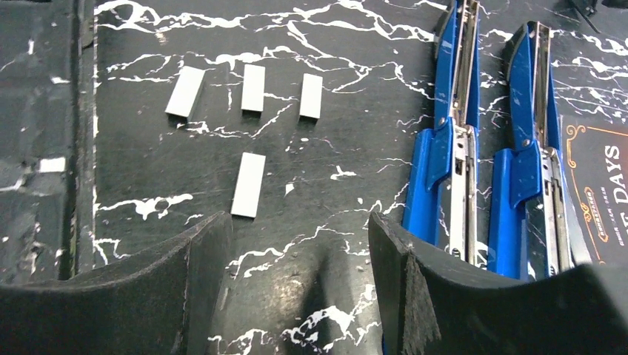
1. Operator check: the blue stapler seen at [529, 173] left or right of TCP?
right
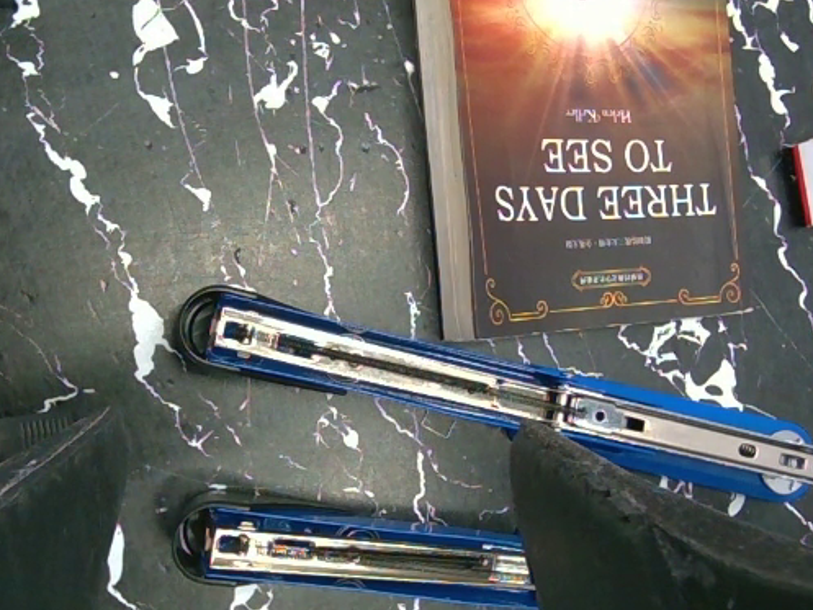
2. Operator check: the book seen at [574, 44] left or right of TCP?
right
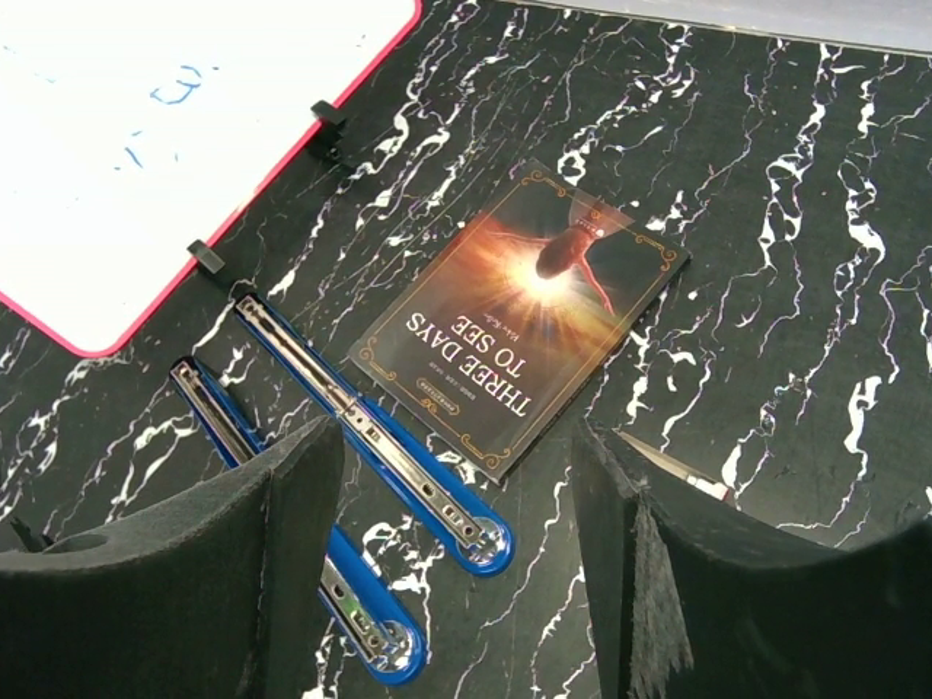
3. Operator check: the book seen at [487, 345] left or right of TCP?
right
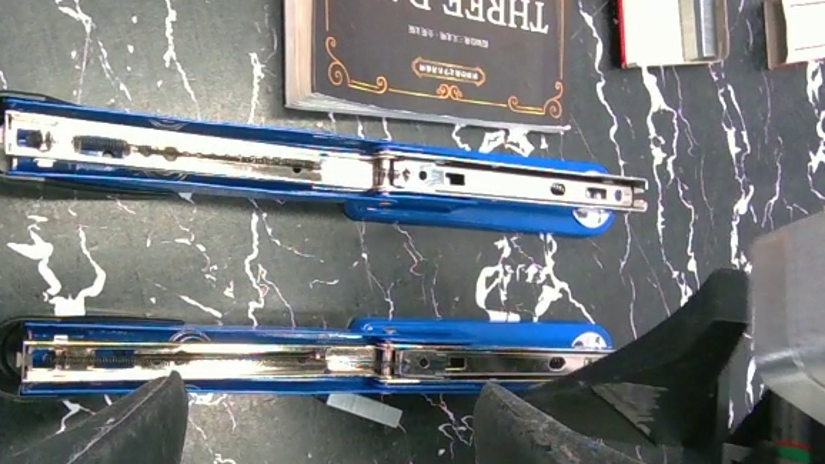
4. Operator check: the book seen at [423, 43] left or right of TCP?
right
